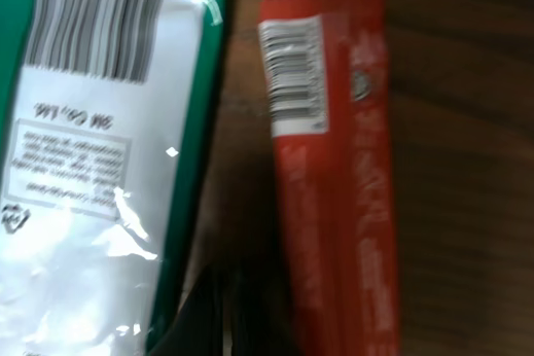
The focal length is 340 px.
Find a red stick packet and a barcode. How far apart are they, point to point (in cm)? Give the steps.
Red stick packet: pixel (322, 43), depth ≈ 8.8 cm
Barcode: pixel (92, 38), depth ≈ 9.1 cm
Difference across the image ≈ 6.2 cm
Depth difference = 9.1 − 8.8 = 0.3 cm
Distance = √(difference across the image² + depth difference²) = √(6.2² + 0.3²) = 6.2 cm
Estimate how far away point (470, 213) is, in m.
0.088
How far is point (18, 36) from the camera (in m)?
0.093
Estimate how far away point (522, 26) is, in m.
0.086
